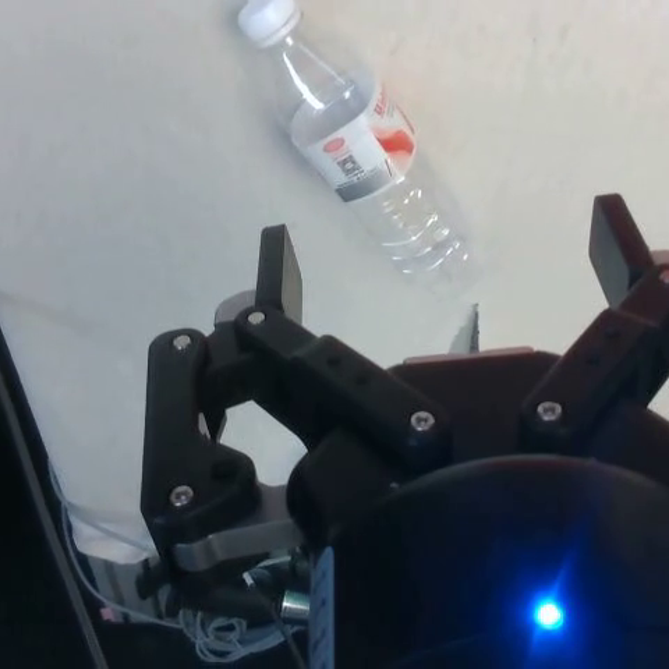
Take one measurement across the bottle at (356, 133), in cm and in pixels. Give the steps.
Real span ~ 6.0 cm
Endpoints: (315, 168), (393, 103)
Span in the image = sqrt((393 - 315)**2 + (168 - 103)**2) = 102 px
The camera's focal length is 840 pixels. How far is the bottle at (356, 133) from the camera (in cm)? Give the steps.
Depth = focal length * real span / span in the image = 840 * 6.0 / 102 = 49.4 cm
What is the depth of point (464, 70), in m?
0.525
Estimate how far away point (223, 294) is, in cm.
65.5
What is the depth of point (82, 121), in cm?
55.2
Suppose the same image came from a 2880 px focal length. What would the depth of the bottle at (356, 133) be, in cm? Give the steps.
Depth = focal length * real span / span in the image = 2880 * 6.0 / 102 = 169.4 cm
